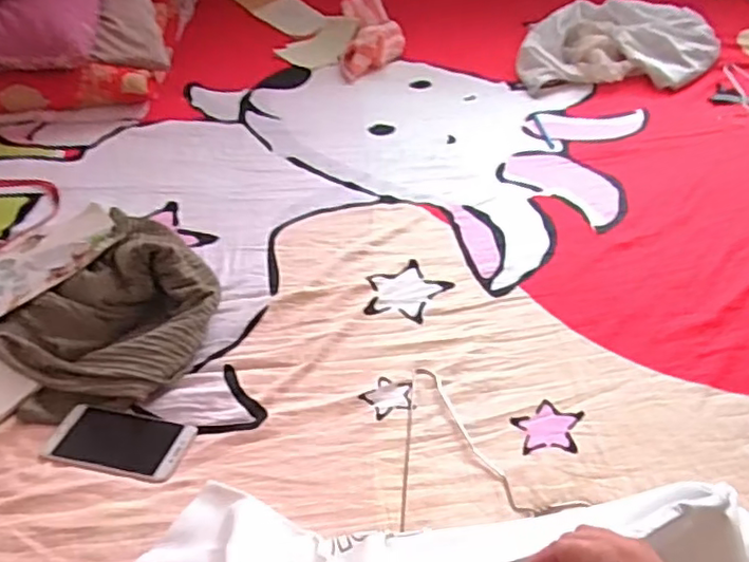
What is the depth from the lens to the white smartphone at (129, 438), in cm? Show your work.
Edge pixels: (57, 429), (182, 456)
Physical size across the line of sight ≈ 14.0 cm
Size in the image = √((182 − 57)² + (456 − 429)²) = 128 px
Focal length ≈ 630 px
Distance from the camera = focal length × physical size ÷ size in the image = 630 × 14.0 ÷ 128 = 68.9 cm
